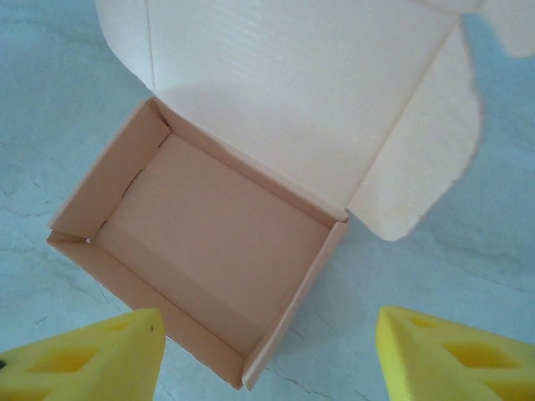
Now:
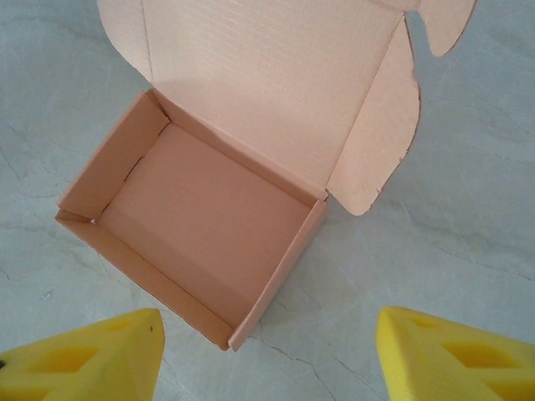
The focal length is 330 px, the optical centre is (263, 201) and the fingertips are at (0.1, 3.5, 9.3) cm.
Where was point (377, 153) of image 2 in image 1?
[419, 173]
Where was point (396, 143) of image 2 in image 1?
[447, 163]
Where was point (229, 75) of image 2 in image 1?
[241, 85]
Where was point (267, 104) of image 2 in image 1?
[285, 118]
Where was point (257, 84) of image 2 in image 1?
[274, 96]
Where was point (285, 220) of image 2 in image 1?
[300, 240]
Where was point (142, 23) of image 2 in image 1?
[145, 26]
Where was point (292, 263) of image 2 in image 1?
[309, 289]
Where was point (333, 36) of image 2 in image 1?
[369, 45]
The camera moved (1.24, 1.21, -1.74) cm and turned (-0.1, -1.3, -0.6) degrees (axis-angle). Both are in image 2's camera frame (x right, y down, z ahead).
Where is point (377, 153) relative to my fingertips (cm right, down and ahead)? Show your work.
Match in image 1: (419, 173)
Lens distortion: small
Without the rotation = (419, 173) rotated by (0.1, 1.3, 0.6) degrees = (429, 174)
Shift in x = 429 − 377 = 52 px
Pixels from centre = 429 − 263 = 166 px
Depth = (focal length × move right − pixels from centre × move ahead) / shift = (330 × 1.24 − 166 × (-1.74)) / 52 = (409.2 − (-288.84)) / 52 = 698.04 / 52 = 13.4 cm
Right of the camera = (x − centre x) × depth / focal length = (377 − 263) × 13.4 / 330 = 4.6 cm
Down from the camera = (y − centre y) × depth / focal length = (153 − 201) × 13.4 / 330 = -1.9 cm
Offset = (right, down, depth) − fingertips = (4.6, -1.9, 13.4) − (0.1, 3.5, 9.3) = (4.5, -5.4, 4.1) cm
Between the fingers? no
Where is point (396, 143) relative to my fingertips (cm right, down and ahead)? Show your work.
Match in image 1: (447, 163)
Lens distortion: small
Without the rotation = (447, 163) rotated by (0.1, 1.3, 0.6) degrees = (457, 164)
Shift in x = 457 − 396 = 61 px
Pixels from centre = 457 − 263 = 194 px
Depth = (focal length × move right − pixels from centre × move ahead) / shift = (330 × 1.24 − 194 × (-1.74)) / 61 = (409.2 − (-337.56)) / 61 = 746.76 / 61 = 12.2 cm
Right of the camera = (x − centre x) × depth / focal length = (396 − 263) × 12.2 / 330 = 4.9 cm
Down from the camera = (y − centre y) × depth / focal length = (143 − 201) × 12.2 / 330 = -2.1 cm
Offset = (right, down, depth) − fingertips = (4.9, -2.1, 12.2) − (0.1, 3.5, 9.3) = (4.8, -5.6, 2.9) cm
Between the fingers? no
